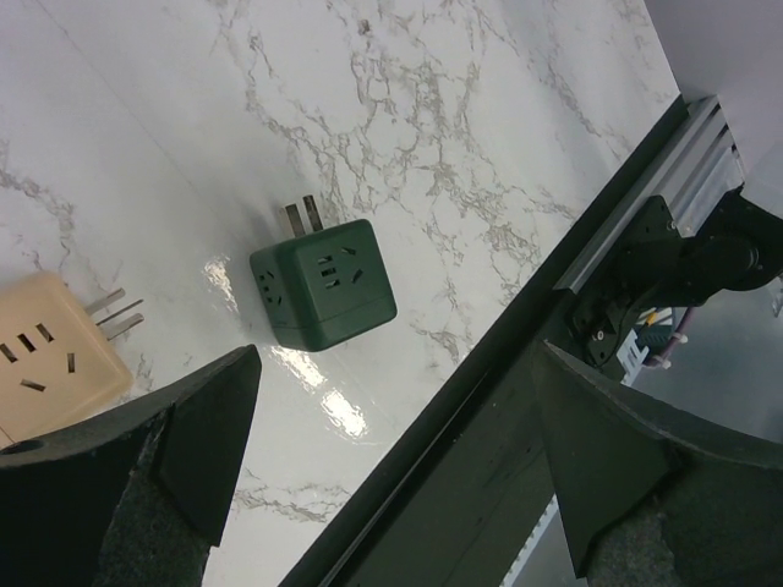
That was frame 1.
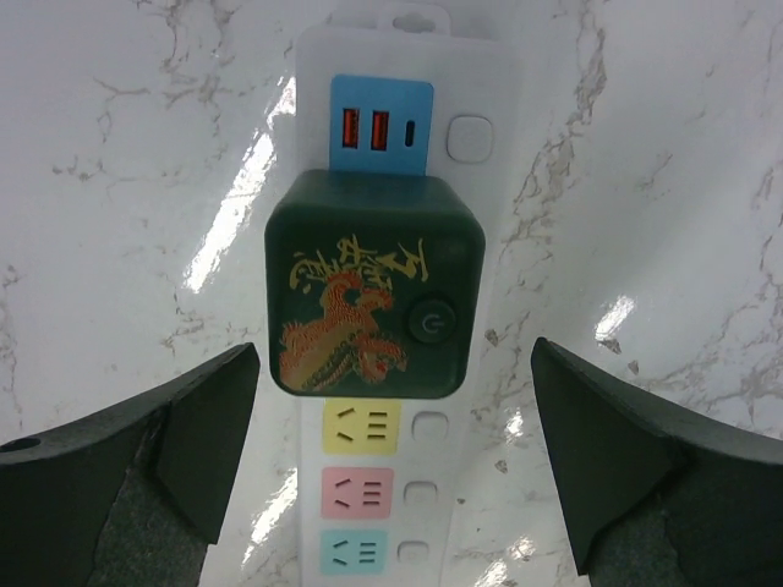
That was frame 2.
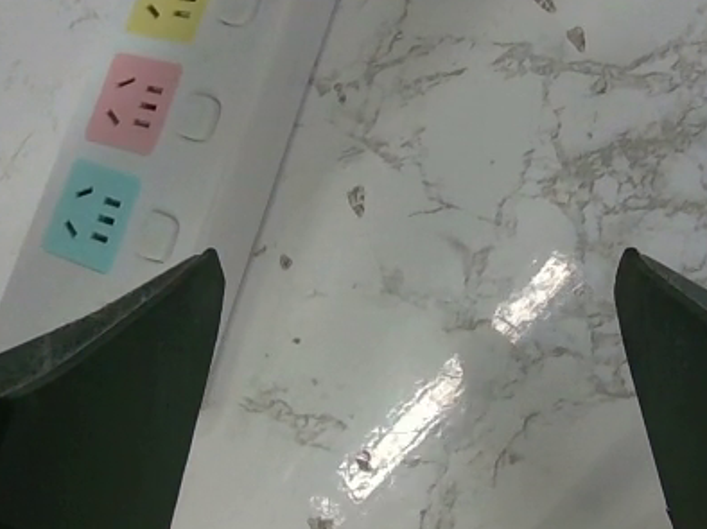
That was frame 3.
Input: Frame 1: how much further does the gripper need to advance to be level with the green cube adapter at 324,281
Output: 7.6 centimeters.
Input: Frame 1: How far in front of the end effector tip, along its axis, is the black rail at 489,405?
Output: 8.9 centimeters.
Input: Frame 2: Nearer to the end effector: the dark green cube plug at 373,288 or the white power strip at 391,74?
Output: The dark green cube plug.
